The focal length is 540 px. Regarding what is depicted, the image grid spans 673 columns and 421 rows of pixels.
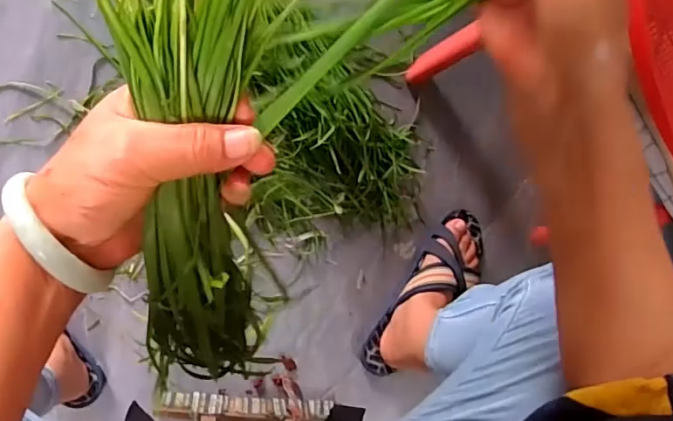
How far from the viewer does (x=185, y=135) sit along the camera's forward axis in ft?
0.755

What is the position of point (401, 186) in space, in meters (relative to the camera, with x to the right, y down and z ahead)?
(0.095, -0.035, 0.768)

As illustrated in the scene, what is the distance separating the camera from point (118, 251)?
256 mm

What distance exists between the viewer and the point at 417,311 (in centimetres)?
69.9

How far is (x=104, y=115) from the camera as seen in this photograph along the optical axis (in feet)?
0.787

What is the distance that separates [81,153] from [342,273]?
0.553 meters

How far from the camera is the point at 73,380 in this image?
1.979ft

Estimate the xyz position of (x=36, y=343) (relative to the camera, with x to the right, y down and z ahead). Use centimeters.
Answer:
(-14.9, 6.6, 23.2)

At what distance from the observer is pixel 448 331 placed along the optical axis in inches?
21.15

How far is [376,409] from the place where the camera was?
2.536 feet

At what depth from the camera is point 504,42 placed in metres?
0.238

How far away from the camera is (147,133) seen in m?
0.228

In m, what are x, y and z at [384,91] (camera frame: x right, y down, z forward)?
(0.072, -0.164, 0.737)
